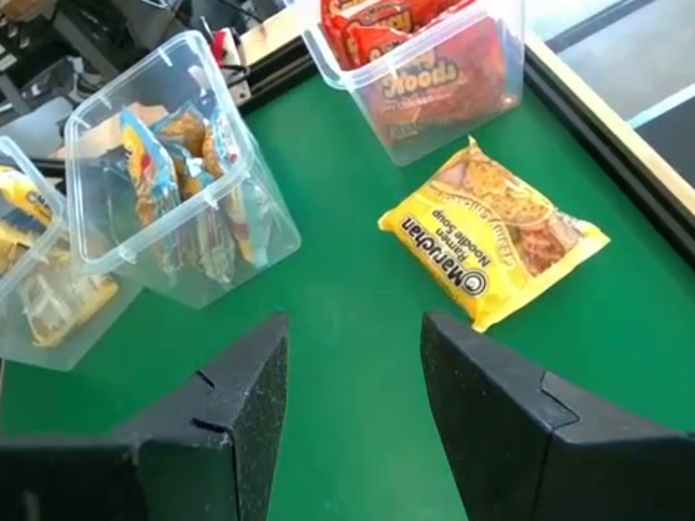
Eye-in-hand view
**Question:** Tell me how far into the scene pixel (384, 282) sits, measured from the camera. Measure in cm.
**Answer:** 46.4 cm.

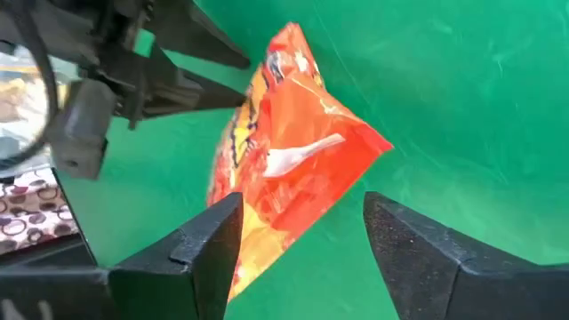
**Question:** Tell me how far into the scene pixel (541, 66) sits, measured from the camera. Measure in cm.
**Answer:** 13.1 cm.

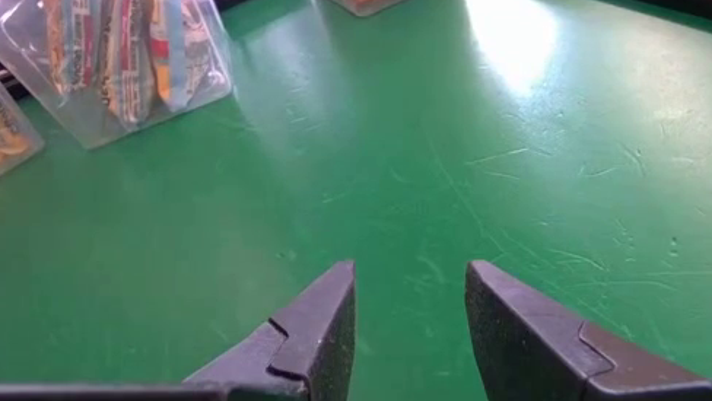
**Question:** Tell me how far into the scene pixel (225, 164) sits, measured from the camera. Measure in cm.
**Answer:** 34.9 cm.

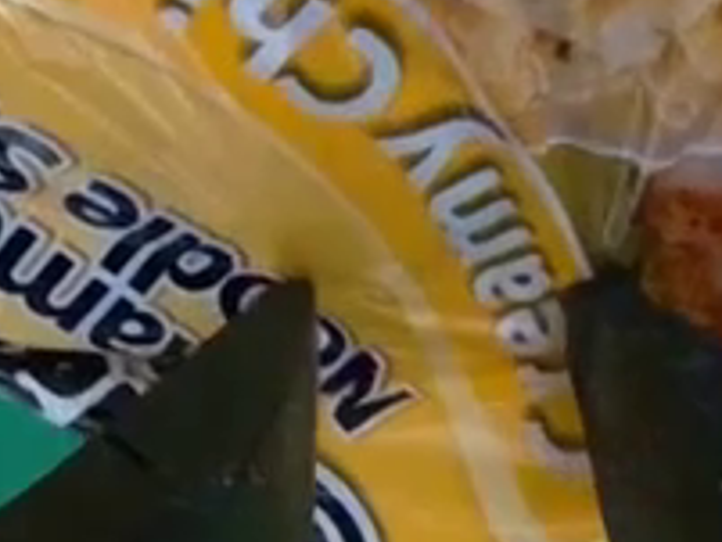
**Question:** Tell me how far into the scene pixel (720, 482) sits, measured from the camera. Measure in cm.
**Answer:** 7.7 cm.

